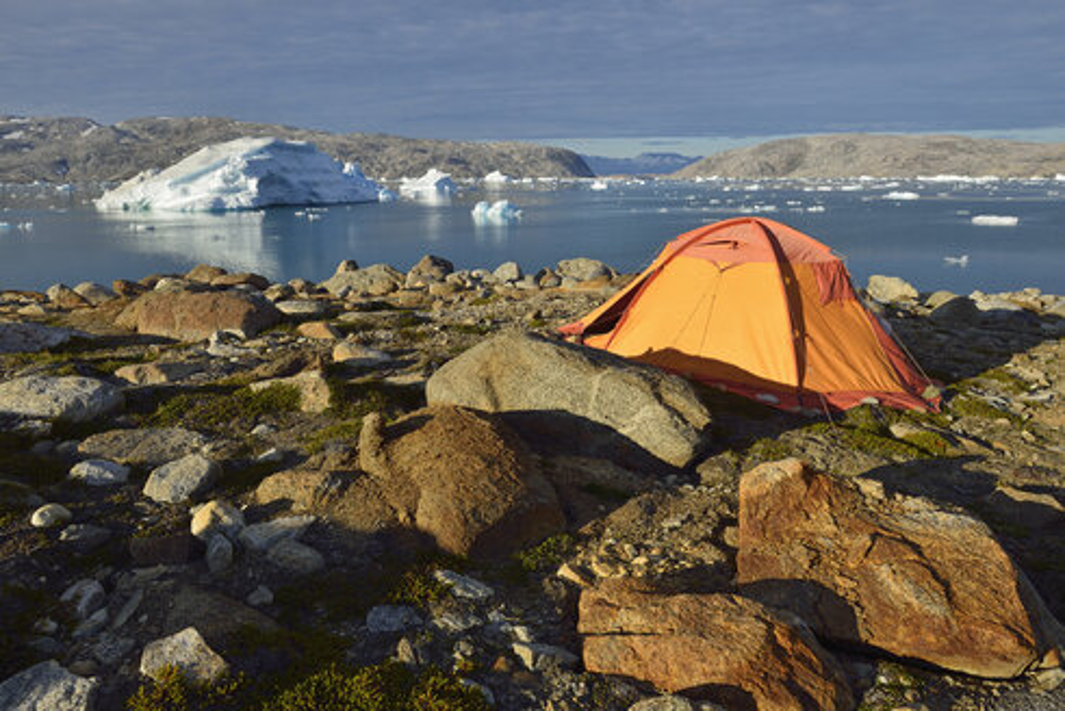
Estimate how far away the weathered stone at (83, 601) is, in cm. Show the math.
Edges: (71, 610), (100, 582)
Real size: about 29.7 cm
Size in pixels = sqrt((100 - 71)^2 + (610 - 582)^2) = 40 px
Focal length: about 650 px
Depth = focal length * real size / size in pixels = 650 * 29.7 / 40 = 482.6 cm
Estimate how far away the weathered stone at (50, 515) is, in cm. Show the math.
Edges: (29, 522), (71, 512)
Real size: about 37.2 cm
Size in pixels = sqrt((71 - 29)^2 + (522 - 512)^2) = 43 px
Depth = focal length * real size / size in pixels = 650 * 37.2 / 43 = 562.3 cm
